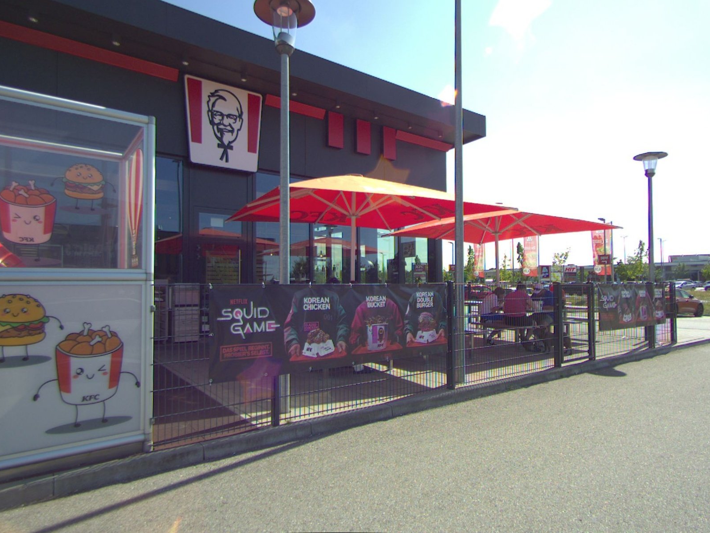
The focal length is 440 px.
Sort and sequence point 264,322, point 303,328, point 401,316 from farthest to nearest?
point 401,316
point 303,328
point 264,322

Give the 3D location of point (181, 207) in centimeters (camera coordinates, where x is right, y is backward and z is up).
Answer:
(-405, -1005, 131)

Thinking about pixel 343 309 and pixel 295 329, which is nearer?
pixel 295 329

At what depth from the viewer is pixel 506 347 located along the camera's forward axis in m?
8.45

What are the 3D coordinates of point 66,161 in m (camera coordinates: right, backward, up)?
(-2.71, -4.02, 0.95)

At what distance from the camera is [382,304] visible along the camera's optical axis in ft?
15.5

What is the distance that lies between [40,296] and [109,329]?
495 millimetres

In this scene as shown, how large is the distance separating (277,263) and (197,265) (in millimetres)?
6573

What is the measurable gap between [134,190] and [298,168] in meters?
8.80

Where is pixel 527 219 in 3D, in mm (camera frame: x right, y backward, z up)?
(4412, -11359, 1156)

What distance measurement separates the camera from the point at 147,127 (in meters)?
3.35

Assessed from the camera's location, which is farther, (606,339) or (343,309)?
(606,339)

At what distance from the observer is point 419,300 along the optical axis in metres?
5.13

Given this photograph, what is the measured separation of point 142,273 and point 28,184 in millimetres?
1570

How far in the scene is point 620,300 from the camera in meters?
8.42

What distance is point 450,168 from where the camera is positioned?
227 inches

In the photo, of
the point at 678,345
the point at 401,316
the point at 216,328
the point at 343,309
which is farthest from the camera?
the point at 678,345

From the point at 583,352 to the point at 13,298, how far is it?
7769 millimetres

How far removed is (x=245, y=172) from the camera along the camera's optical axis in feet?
36.2

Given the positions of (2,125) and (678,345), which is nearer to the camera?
(2,125)

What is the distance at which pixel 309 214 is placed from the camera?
9.46 metres

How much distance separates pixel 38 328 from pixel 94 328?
340 millimetres

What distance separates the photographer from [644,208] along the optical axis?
32.8 feet
